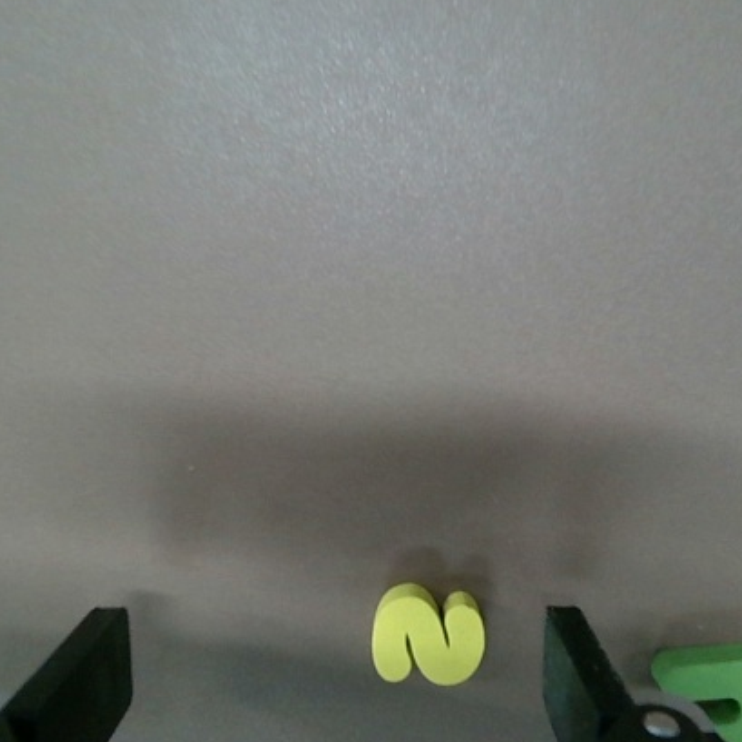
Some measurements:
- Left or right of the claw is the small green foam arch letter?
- Easy: right.
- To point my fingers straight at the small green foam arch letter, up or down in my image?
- Direction: down.
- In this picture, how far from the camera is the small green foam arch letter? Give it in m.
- Depth: 0.156 m.
